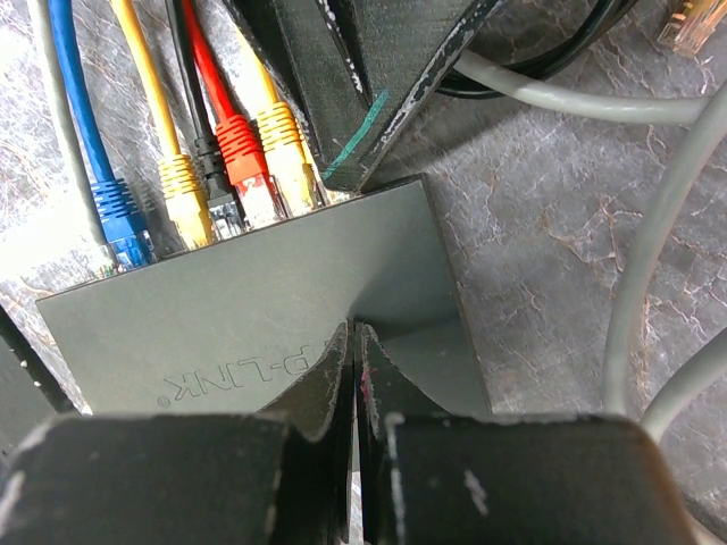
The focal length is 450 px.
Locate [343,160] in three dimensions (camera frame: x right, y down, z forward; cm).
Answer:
(-0.5, -3.4, 13.2)

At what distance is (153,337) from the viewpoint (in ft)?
0.553

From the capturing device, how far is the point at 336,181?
14.0 cm

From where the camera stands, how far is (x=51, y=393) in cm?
22.2

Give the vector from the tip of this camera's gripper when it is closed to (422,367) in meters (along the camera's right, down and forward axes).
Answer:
(0.023, 0.012, 0.005)

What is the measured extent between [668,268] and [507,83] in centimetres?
8.6

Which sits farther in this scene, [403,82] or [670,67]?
[670,67]

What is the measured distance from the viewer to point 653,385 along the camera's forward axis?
167mm

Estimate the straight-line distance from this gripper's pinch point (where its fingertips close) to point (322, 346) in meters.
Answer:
0.015

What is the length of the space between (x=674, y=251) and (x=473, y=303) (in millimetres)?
70

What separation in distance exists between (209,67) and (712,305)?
196 mm

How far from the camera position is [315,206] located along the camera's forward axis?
154 millimetres

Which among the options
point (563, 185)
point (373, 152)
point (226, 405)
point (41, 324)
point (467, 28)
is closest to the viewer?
point (467, 28)

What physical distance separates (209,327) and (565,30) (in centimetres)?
15.6

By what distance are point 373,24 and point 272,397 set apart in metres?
0.129

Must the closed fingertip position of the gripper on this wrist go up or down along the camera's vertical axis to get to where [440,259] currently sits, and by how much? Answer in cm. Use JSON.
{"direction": "up", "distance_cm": 2.5}

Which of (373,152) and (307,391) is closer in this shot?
(307,391)

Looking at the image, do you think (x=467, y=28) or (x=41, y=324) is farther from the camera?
(x=41, y=324)

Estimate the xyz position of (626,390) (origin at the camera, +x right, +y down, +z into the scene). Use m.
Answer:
(0.102, 0.045, 0.169)

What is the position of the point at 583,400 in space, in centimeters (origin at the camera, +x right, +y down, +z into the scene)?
(8.7, 5.0, 17.3)

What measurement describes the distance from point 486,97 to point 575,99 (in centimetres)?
2.7

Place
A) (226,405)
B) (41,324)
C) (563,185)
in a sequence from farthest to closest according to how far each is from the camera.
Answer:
(41,324)
(226,405)
(563,185)

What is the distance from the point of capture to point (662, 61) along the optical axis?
136 mm

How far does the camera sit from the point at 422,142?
0.155 meters

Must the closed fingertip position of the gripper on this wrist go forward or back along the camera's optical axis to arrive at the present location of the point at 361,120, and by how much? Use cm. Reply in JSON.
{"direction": "back", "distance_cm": 3.0}

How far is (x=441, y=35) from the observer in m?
0.093

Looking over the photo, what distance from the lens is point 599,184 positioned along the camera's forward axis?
5.89 inches
